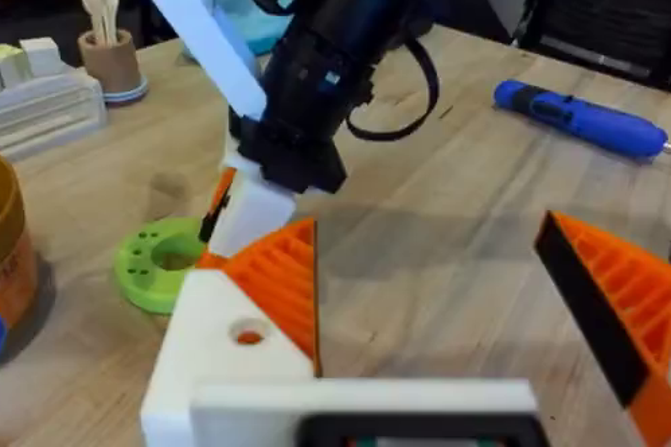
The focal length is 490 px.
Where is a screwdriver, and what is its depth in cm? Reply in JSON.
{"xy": [611, 128], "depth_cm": 57.9}
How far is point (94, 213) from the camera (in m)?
0.426
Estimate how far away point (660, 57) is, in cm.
146.1
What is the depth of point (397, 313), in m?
0.370
